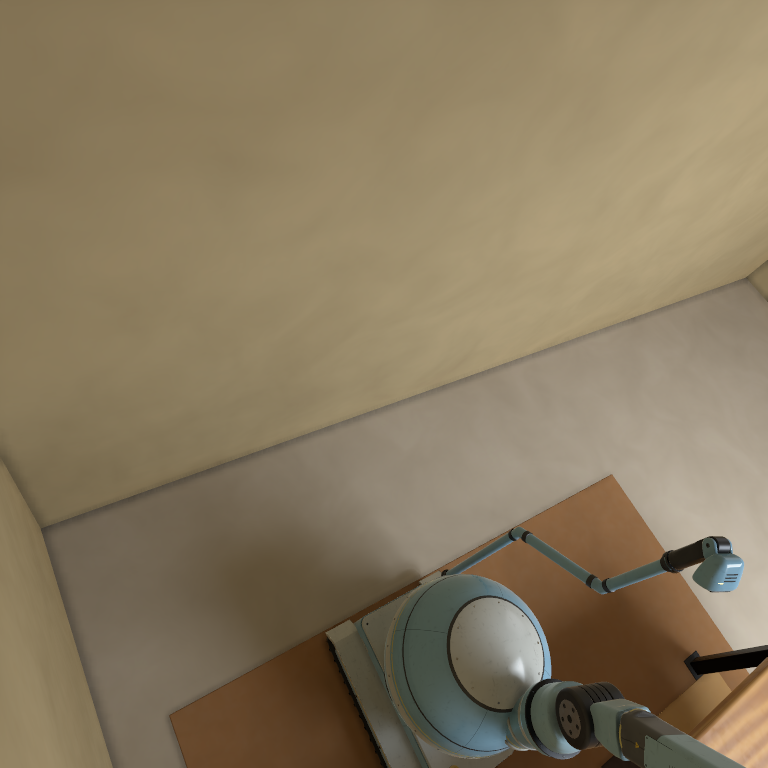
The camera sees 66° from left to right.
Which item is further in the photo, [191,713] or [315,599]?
[315,599]

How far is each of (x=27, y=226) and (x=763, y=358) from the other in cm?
446.4

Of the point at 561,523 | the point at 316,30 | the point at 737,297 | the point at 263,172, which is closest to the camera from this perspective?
the point at 316,30

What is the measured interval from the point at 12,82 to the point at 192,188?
363mm

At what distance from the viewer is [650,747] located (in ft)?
3.974

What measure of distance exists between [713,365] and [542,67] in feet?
10.337

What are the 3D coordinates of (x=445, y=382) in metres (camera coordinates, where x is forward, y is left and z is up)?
(3.095, -0.323, 0.008)

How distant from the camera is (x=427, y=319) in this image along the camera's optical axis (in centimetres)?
228.9

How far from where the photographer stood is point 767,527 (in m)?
3.302

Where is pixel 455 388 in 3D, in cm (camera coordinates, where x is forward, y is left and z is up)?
(313.0, -38.0, -2.4)

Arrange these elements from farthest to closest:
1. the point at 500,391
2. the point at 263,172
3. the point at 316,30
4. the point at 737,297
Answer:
the point at 737,297 > the point at 500,391 > the point at 263,172 > the point at 316,30

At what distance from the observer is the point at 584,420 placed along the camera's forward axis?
3.293 meters

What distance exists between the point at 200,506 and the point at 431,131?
1734 millimetres

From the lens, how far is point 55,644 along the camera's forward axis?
1489mm

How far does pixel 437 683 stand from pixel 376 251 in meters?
1.248

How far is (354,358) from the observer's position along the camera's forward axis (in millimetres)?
2267

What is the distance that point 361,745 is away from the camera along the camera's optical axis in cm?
214.3

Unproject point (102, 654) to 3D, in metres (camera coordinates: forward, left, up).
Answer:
(2.053, 0.981, -0.942)

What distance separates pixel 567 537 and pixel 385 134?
2.206 m

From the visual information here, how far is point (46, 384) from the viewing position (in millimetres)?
1483

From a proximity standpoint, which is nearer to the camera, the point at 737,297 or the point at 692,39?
the point at 692,39

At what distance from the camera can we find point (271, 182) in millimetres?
1269
